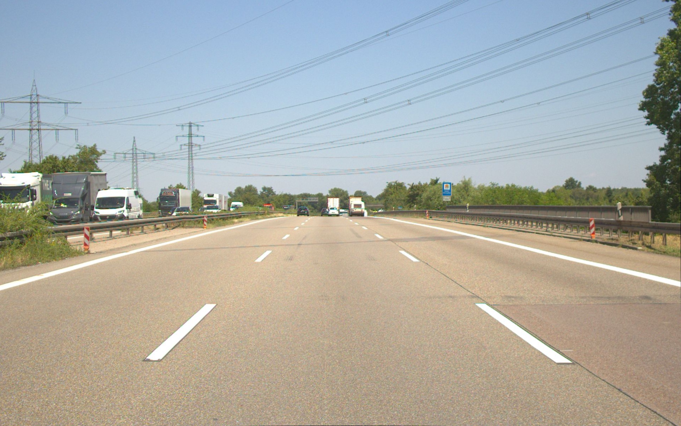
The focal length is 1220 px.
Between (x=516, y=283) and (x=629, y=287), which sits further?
(x=516, y=283)

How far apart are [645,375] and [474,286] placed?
405 inches

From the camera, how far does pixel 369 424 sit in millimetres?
8325

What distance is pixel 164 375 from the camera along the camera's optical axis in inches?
416

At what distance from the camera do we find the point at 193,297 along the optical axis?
18782 millimetres

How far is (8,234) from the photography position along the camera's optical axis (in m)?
28.6

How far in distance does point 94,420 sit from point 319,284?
1346 cm

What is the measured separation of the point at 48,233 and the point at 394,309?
16.8m

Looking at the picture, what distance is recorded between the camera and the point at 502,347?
1258cm

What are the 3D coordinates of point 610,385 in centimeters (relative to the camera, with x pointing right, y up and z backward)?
(225, -145, -1007)

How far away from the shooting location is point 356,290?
788 inches

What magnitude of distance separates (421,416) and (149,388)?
243 cm

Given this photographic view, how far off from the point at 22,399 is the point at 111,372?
145 cm

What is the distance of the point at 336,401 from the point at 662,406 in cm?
242

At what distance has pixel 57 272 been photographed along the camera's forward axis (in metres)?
25.0

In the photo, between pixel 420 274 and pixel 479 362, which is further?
pixel 420 274

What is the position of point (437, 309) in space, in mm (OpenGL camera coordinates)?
(1383, -1388, -16863)

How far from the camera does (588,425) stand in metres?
8.25

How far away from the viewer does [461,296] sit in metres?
19.0

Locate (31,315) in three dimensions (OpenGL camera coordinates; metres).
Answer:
(-3.99, -1.38, -15.82)

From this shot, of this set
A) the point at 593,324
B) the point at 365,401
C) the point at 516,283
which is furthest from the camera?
the point at 516,283

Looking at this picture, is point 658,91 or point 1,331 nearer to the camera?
point 1,331

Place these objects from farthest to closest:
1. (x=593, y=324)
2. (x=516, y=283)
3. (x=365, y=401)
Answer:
(x=516, y=283) > (x=593, y=324) > (x=365, y=401)
